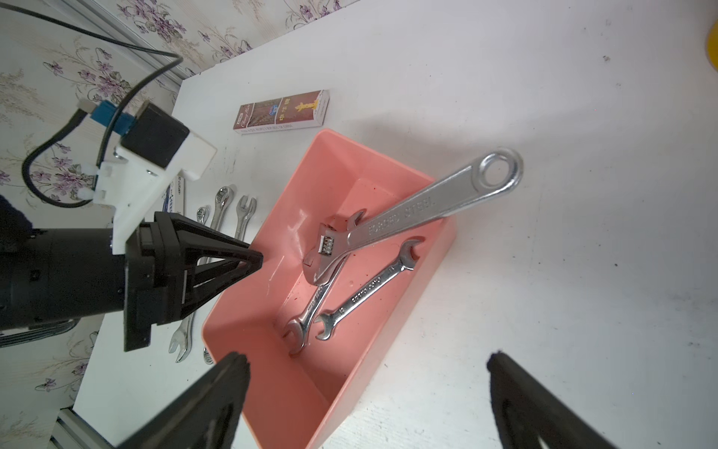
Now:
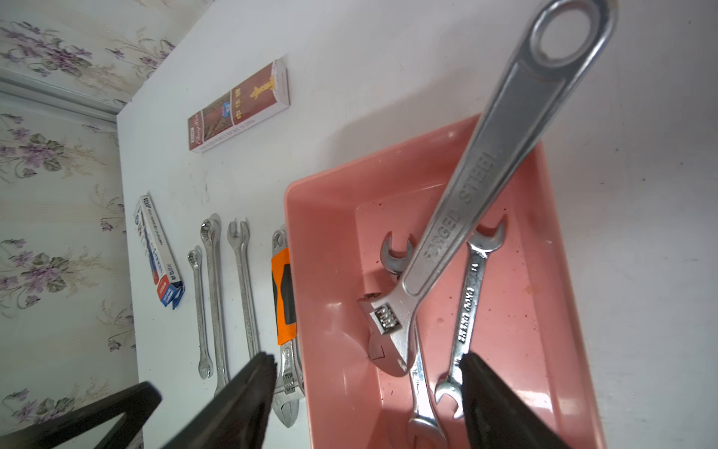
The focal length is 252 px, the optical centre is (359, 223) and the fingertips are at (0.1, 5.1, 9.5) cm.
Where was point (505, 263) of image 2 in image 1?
[406, 279]
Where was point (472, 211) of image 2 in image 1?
[404, 224]
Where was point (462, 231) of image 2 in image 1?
[394, 230]
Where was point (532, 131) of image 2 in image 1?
[451, 206]
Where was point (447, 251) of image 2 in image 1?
[381, 236]
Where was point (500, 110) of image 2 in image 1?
[447, 183]
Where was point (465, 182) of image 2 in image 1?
[411, 205]
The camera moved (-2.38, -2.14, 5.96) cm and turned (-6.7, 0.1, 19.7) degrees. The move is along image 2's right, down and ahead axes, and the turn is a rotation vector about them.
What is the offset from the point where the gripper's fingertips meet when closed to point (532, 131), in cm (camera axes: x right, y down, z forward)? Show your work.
Same point in image 1: (451, 206)
Lens distortion: small
Without the rotation = (451, 206) rotated by (6.7, -0.1, -19.7) degrees = (436, 146)
Shift in x = 436 - 532 = -96 px
Pixels from centre = 436 - 359 = 77 px
Depth = (focal length · move right - pixels from centre · move ahead) / shift = (252 · (-2.38) - 77 · 5.96) / (-96) = (-599.76 - 458.92) / (-96) = -1058.68 / (-96) = 11.0 cm
Right of the camera ≈ 7.6 cm
Down from the camera ≈ -3.7 cm
Offset = (right, down, depth) - fingertips = (7.6, -3.7, 11.0) - (0.1, 5.1, 9.5) = (7.5, -8.8, 1.5) cm
Between the fingers? no
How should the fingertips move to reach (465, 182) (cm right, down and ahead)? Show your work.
Same point in image 1: (411, 205)
Lens distortion: small
Without the rotation = (411, 205) rotated by (6.7, -0.1, -19.7) degrees = (397, 159)
Shift in x = 397 - 465 = -68 px
Pixels from centre = 397 - 359 = 38 px
Depth = (focal length · move right - pixels from centre · move ahead) / shift = (252 · (-2.38) - 38 · 5.96) / (-68) = (-599.76 - 226.48) / (-68) = -826.24 / (-68) = 12.2 cm
Right of the camera ≈ 5.1 cm
Down from the camera ≈ -1.8 cm
Offset = (right, down, depth) - fingertips = (5.1, -1.8, 12.2) - (0.1, 5.1, 9.5) = (5.0, -6.9, 2.7) cm
Between the fingers? no
